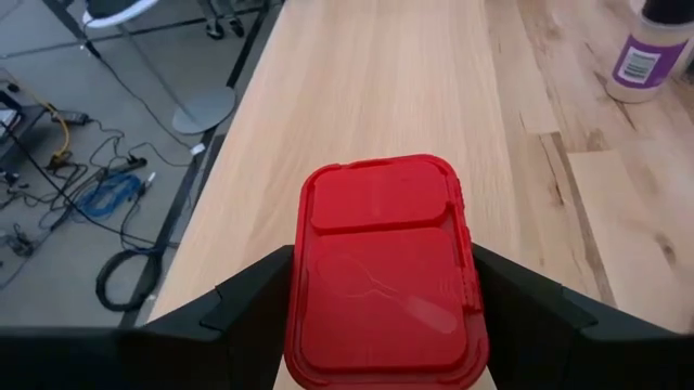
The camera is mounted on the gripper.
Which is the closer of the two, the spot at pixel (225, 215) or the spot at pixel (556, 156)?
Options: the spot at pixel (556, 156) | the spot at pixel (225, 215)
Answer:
the spot at pixel (225, 215)
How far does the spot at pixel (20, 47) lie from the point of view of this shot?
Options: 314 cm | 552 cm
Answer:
314 cm
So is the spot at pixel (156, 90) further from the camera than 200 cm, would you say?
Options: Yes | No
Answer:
Yes
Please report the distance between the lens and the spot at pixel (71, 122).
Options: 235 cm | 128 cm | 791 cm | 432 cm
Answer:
235 cm
